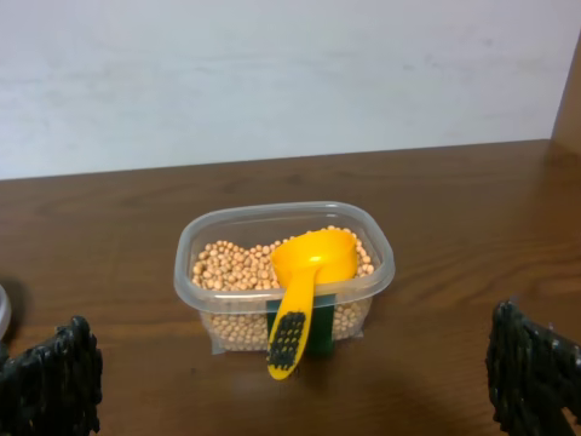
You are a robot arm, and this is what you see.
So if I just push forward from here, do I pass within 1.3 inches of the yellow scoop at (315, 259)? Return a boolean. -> false
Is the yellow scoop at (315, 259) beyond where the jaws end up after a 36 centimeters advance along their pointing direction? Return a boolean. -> false
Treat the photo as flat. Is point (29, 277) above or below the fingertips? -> above
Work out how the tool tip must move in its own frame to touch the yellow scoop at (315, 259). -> right 0.8 inches, then down 2.8 inches, then forward 6.6 inches
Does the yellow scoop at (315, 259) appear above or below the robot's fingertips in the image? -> above
